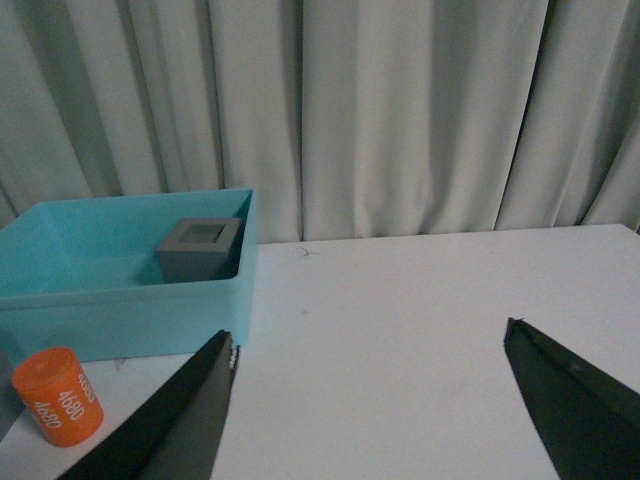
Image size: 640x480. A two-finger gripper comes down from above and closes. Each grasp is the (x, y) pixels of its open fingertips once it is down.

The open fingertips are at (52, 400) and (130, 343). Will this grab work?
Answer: No

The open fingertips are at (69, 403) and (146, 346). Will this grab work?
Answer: No

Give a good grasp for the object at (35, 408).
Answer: [[11, 416], [97, 368]]

